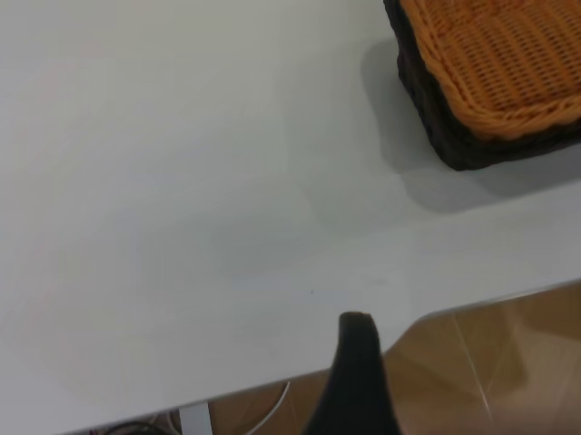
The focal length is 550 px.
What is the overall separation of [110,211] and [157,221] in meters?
0.046

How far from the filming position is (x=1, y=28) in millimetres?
611

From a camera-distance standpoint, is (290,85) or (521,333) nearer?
(290,85)

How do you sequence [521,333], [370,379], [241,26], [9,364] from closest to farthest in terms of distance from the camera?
[370,379]
[9,364]
[241,26]
[521,333]

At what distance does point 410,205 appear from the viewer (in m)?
0.526

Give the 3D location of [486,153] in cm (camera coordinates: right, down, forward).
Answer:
(14.7, -5.5, 43.4)

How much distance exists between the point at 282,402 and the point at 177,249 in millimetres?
915

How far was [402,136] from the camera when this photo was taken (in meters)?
0.556

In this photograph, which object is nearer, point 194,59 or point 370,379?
point 370,379

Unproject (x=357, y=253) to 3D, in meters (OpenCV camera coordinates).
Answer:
(0.055, 0.027, 0.507)

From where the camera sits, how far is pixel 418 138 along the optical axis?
55.4 cm

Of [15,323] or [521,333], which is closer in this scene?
[15,323]

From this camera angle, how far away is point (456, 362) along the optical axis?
140.0 cm

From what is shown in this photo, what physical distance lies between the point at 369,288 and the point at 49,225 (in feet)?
0.986

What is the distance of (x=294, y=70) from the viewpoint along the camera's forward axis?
1.928 feet

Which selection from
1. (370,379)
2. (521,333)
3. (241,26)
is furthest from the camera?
(521,333)

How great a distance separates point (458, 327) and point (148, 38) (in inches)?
44.05

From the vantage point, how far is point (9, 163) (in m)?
0.545

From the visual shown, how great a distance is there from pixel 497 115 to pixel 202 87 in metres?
0.308

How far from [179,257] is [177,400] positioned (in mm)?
124

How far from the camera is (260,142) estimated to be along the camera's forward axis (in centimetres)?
55.4

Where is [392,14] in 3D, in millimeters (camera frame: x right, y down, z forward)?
(86, -188, 500)

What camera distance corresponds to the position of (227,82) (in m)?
0.582
